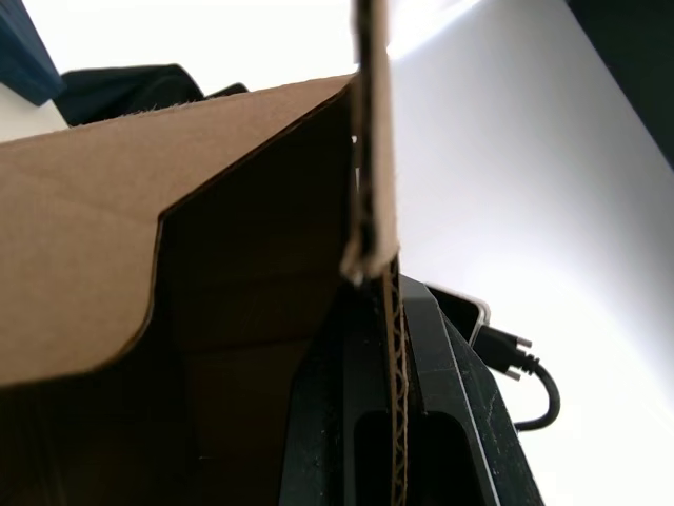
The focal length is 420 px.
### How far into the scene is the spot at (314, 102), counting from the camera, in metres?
Around 0.062m.

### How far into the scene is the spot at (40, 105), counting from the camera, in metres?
Around 0.569m.

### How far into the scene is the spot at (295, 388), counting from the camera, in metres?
Around 0.064m.

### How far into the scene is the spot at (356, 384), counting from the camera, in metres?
Around 0.062m.

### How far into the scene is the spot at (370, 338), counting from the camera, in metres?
Around 0.069m.

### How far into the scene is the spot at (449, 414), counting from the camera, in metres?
Around 0.058m.

